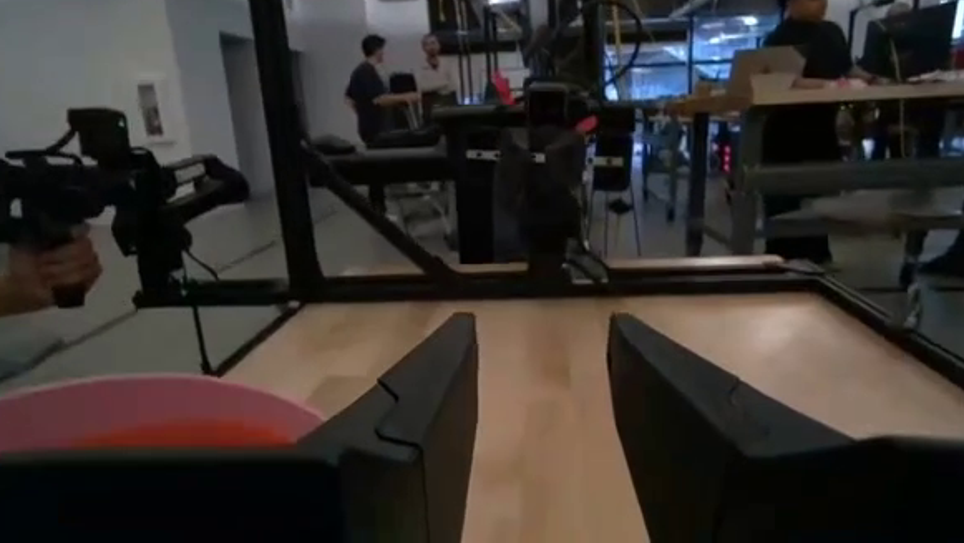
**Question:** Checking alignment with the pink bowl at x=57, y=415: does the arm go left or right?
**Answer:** Left

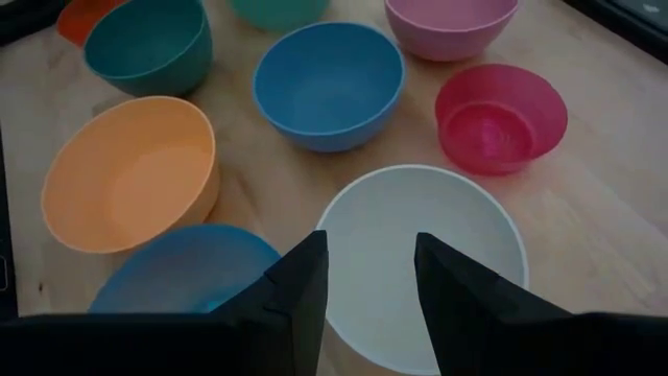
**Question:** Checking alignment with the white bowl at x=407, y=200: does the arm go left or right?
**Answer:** Right

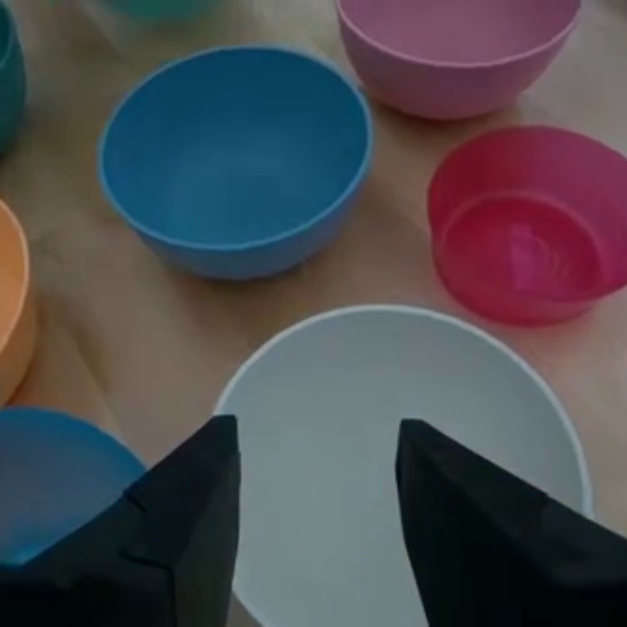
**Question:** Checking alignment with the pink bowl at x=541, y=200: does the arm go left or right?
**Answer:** Right

